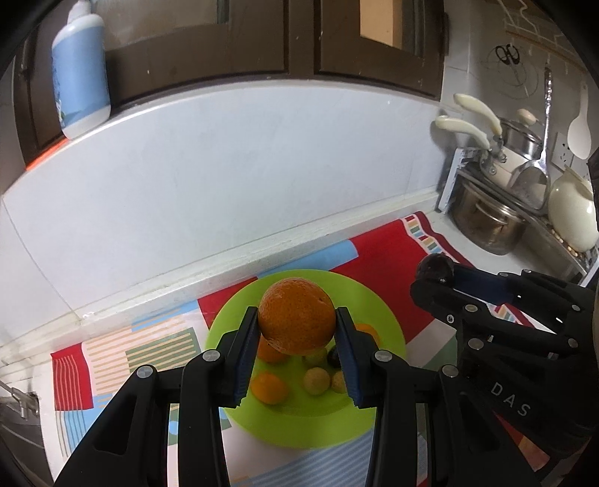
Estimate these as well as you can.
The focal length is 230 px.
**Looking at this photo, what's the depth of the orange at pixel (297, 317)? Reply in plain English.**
Along the camera's viewing axis, the orange at pixel (297, 317) is 9 centimetres out.

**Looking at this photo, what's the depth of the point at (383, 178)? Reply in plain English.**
Along the camera's viewing axis, the point at (383, 178) is 34 centimetres out.

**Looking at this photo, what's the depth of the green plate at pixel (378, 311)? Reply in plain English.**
Along the camera's viewing axis, the green plate at pixel (378, 311) is 26 centimetres out.

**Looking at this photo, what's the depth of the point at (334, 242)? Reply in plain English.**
Along the camera's viewing axis, the point at (334, 242) is 35 centimetres out.

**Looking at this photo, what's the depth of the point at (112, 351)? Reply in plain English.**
Along the camera's viewing axis, the point at (112, 351) is 21 centimetres out.

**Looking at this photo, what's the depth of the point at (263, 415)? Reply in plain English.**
Along the camera's viewing axis, the point at (263, 415) is 18 centimetres out.

